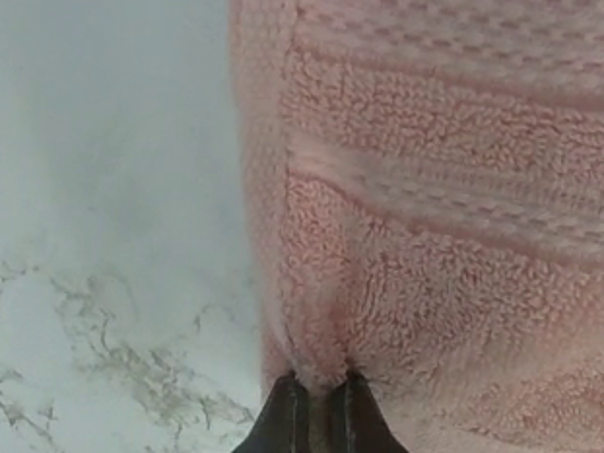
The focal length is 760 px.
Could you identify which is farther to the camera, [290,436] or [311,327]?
[311,327]

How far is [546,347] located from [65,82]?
0.300 ft

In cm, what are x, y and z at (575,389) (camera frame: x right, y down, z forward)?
(4.9, 2.9, 13.2)

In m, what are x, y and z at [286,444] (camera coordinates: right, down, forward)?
(-0.002, 0.030, 0.104)

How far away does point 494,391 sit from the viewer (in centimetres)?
13.6

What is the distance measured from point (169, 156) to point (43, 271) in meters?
0.04

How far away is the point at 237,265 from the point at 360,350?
27 millimetres

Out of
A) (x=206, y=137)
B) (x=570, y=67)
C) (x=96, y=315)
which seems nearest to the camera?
(x=570, y=67)

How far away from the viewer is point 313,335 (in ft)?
0.44

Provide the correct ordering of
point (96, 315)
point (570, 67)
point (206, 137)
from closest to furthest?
1. point (570, 67)
2. point (206, 137)
3. point (96, 315)

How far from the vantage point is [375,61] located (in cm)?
11.0

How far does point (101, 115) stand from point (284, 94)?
3.4 centimetres

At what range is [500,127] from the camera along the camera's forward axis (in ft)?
0.36

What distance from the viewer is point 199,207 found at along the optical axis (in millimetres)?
135

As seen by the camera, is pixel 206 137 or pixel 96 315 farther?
pixel 96 315

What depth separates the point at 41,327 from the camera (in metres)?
0.16

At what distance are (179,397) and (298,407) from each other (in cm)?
5.2

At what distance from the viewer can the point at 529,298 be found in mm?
122

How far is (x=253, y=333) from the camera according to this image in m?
0.15

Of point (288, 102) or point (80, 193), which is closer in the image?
point (288, 102)

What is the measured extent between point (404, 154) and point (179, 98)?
3.7 centimetres

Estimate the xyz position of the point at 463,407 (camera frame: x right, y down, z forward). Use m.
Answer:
(0.031, 0.034, 0.141)

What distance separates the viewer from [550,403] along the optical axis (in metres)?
0.14
